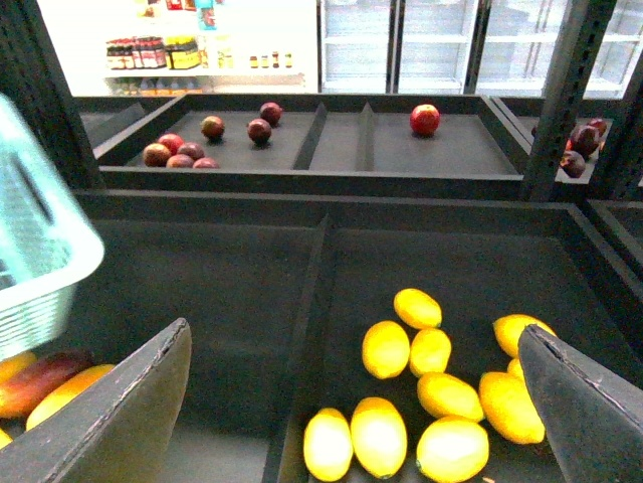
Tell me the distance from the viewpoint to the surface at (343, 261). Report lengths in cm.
The surface at (343, 261) sits about 79.8 cm away.
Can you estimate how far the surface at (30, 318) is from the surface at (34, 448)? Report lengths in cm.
Roughly 43.3 cm.
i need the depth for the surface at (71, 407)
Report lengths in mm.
Its depth is about 68 mm.
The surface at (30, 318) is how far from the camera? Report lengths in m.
0.408 m, roughly.
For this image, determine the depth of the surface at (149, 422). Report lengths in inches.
The surface at (149, 422) sits about 3.1 in away.
